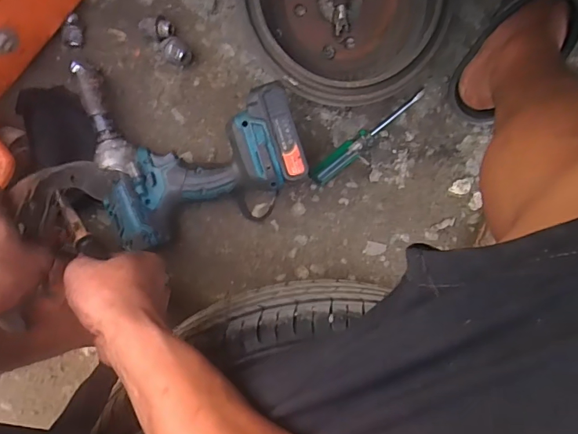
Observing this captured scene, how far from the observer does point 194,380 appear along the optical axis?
27.9cm

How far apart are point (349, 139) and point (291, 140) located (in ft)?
0.35

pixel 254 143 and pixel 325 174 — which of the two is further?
pixel 325 174

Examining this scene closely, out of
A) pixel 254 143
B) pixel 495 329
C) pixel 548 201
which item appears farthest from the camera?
pixel 254 143

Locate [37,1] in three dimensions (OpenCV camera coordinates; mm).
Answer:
(-242, -208, 436)

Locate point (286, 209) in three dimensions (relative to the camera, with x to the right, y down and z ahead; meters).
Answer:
(-0.004, -0.009, 0.568)

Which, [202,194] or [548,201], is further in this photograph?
[202,194]

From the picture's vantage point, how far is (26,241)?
0.34m

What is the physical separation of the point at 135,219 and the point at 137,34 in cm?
22.3

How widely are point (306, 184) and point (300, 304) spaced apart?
0.613 feet

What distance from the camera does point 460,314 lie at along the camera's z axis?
201 mm

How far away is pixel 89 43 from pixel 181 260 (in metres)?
0.28

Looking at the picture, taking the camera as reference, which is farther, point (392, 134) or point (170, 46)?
point (392, 134)

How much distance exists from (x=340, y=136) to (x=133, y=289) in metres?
0.33

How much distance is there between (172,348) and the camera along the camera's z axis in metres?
0.30

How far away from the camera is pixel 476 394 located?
0.626 ft

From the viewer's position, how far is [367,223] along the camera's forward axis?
58.4 centimetres

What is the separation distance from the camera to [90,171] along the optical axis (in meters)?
0.45

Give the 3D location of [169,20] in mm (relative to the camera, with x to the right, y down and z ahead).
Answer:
(-140, -231, 532)

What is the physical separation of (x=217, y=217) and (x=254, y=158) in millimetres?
113

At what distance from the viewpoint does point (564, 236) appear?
0.603 feet

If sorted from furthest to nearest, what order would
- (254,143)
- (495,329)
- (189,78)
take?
(189,78)
(254,143)
(495,329)

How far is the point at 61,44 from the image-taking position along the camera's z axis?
0.52 meters
